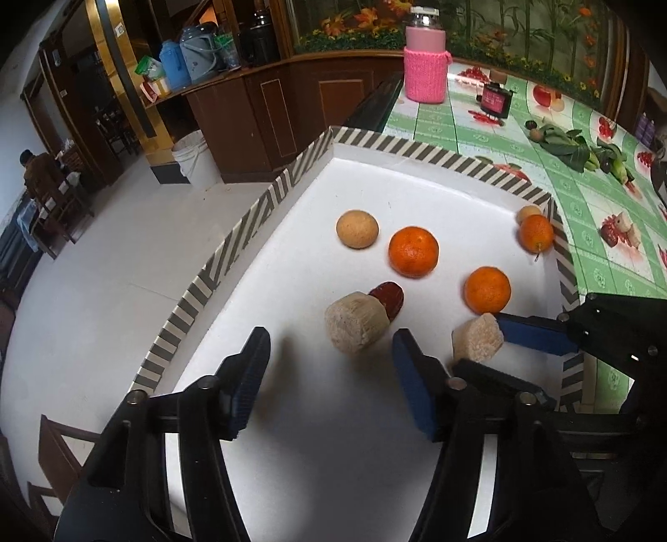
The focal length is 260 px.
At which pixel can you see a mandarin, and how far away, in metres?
(413, 251), 0.145 metres

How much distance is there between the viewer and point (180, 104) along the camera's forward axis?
131.6cm

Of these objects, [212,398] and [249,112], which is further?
[249,112]

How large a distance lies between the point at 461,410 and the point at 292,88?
148.1 centimetres

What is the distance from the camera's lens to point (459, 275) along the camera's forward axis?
162mm

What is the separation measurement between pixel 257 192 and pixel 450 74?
1.30 meters

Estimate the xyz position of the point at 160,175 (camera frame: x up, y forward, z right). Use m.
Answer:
(0.827, 1.723, -1.446)

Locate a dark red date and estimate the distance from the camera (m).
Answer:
[390,294], 0.140 m

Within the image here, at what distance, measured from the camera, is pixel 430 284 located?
0.16 m

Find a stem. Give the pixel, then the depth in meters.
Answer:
(538, 252), 0.157 meters

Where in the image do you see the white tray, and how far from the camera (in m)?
(417, 148), 0.200 m

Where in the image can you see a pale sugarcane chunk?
[357,327]

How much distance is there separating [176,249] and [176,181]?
2.677 ft

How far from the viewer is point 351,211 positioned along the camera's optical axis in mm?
167

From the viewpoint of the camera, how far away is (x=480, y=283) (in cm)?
13.4

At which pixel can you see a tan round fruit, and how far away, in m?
(357, 228), 0.161 m

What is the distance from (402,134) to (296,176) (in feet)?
0.62

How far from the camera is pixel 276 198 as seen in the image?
0.18 meters

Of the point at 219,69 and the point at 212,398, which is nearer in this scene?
the point at 212,398

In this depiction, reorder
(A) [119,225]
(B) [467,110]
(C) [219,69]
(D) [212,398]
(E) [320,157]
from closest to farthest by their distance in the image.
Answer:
1. (D) [212,398]
2. (E) [320,157]
3. (B) [467,110]
4. (C) [219,69]
5. (A) [119,225]

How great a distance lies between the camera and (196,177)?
1.53 meters

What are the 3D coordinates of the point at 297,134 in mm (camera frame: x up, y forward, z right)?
(813, 1345, -198)

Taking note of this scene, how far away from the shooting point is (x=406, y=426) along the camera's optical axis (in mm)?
113
